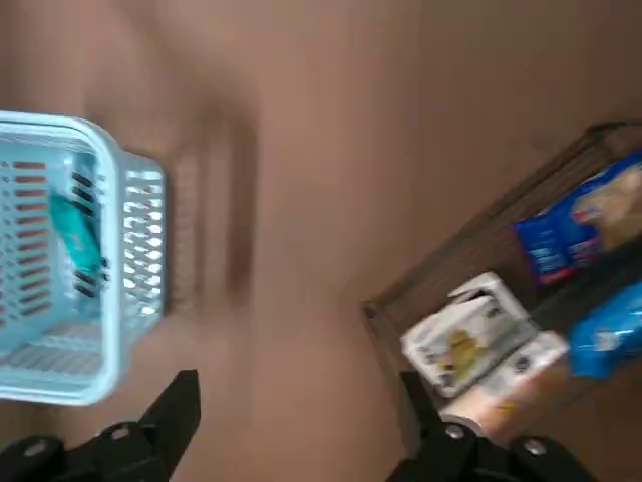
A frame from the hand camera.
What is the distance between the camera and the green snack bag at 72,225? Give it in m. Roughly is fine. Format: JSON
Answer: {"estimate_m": 0.58}
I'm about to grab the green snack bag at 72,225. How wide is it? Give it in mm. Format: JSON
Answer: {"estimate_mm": 45}
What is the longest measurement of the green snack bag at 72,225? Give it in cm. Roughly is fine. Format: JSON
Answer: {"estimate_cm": 13}
